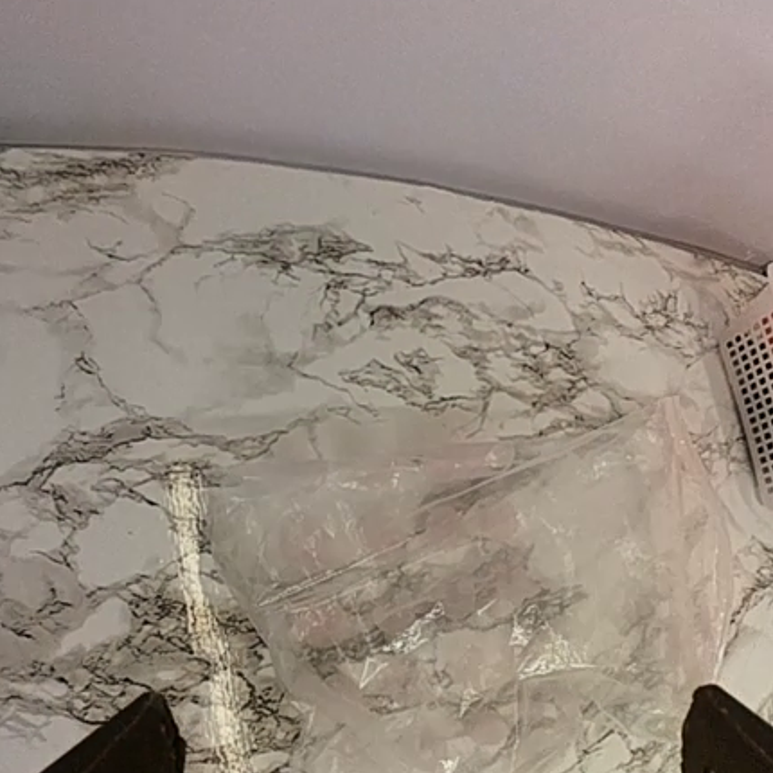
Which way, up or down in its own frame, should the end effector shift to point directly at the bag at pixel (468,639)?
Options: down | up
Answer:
down
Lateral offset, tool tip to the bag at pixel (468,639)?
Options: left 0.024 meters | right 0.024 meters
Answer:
right 0.024 meters
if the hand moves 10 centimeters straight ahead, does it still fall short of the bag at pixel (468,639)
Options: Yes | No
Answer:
Yes
